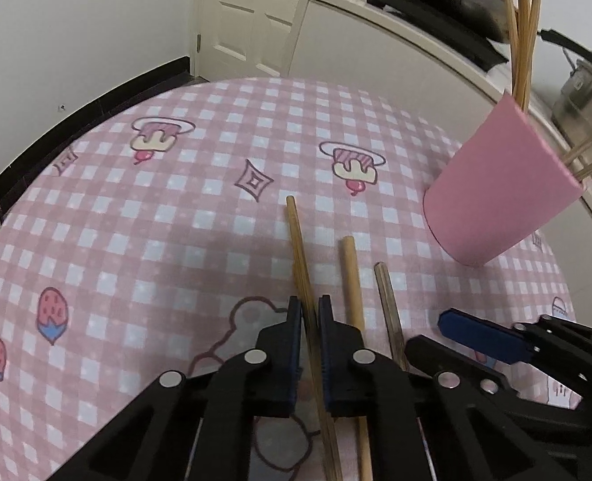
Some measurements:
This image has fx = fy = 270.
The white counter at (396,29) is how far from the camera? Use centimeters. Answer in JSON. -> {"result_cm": 29.2}
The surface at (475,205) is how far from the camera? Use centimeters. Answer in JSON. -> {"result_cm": 14.4}
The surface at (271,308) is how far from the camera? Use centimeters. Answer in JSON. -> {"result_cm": 13.7}
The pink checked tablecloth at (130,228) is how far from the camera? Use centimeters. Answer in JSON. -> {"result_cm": 13.9}
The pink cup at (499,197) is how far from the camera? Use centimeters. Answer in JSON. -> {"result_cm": 12.8}
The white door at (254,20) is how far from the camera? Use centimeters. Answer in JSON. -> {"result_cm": 89.4}
